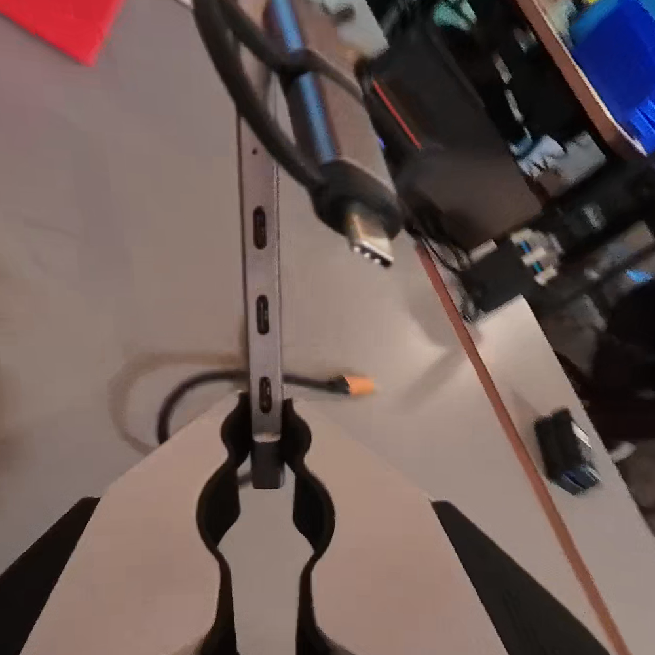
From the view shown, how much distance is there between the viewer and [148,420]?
206mm

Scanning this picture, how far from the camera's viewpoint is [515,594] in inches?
2.89

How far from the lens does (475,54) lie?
2.508 m

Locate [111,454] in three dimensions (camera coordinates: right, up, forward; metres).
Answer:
(-0.082, -0.050, 0.185)

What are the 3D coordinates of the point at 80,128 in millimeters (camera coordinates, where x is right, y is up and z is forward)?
(-125, 92, 279)

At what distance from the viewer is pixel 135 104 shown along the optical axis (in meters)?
0.323

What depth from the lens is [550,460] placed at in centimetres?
41.8

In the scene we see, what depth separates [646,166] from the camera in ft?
4.905

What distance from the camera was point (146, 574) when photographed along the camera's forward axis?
7.1 cm

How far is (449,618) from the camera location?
0.224ft

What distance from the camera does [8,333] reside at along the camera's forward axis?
187mm
